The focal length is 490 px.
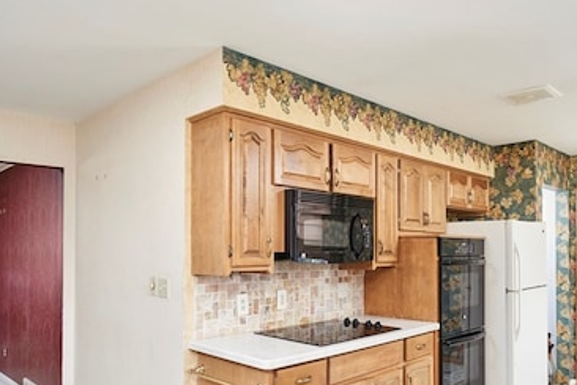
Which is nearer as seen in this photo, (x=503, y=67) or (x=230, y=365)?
(x=230, y=365)

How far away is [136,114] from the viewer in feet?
10.9

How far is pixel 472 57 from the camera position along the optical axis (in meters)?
2.79

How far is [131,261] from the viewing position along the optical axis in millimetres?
3208

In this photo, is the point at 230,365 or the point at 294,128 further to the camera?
the point at 294,128

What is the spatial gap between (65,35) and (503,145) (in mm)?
4084

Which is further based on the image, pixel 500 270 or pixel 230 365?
pixel 500 270

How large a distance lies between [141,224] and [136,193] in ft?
0.72

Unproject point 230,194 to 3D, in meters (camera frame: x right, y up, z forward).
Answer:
(-0.31, -0.02, 2.65)

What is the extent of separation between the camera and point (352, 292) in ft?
12.5

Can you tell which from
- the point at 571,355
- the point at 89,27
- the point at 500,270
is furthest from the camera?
the point at 571,355

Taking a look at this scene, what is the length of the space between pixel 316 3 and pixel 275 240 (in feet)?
4.14

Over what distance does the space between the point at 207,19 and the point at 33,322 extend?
361 centimetres

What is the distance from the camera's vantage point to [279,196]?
2866 millimetres

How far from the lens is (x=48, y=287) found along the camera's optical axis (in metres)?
4.24

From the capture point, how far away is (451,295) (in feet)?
11.6

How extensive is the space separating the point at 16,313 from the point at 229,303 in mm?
3274

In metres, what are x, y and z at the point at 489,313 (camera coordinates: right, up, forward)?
(1.63, -0.98, 3.90)

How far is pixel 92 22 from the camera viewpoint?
237 centimetres

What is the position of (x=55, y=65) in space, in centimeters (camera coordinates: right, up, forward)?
(-131, 71, 287)

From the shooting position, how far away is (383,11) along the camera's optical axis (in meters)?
2.27

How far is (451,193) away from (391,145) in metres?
1.05

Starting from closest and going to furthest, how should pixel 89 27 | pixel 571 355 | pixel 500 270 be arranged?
1. pixel 89 27
2. pixel 500 270
3. pixel 571 355
